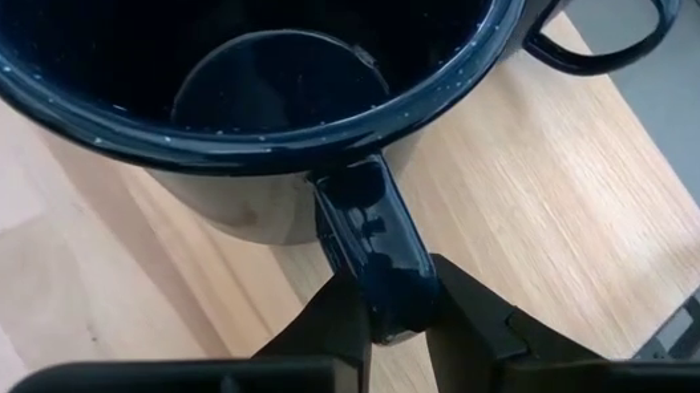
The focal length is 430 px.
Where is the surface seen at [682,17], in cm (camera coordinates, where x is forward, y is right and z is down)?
(186.9, 149.4, -80.4)

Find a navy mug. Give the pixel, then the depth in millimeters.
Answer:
[237, 75], 158 millimeters

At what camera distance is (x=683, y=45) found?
1.828 meters

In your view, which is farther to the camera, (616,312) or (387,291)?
(616,312)

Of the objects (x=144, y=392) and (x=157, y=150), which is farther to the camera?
(x=157, y=150)

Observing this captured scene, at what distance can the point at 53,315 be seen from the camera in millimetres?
258

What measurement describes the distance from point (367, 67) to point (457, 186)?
6.3cm

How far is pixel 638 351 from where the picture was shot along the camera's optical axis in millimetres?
183

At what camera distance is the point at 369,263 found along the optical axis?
0.082 meters

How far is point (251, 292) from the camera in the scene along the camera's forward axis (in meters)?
0.290

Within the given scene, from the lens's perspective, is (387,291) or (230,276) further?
(230,276)

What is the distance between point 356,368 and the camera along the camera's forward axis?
63mm

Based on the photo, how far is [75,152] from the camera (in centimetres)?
28.7

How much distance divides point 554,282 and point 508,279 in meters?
0.023

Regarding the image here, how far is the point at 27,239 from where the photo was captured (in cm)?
26.5

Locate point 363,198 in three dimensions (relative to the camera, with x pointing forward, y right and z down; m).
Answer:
(0.082, 0.003, 0.000)

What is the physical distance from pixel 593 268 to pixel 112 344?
266 mm

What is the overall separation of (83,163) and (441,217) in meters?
0.239
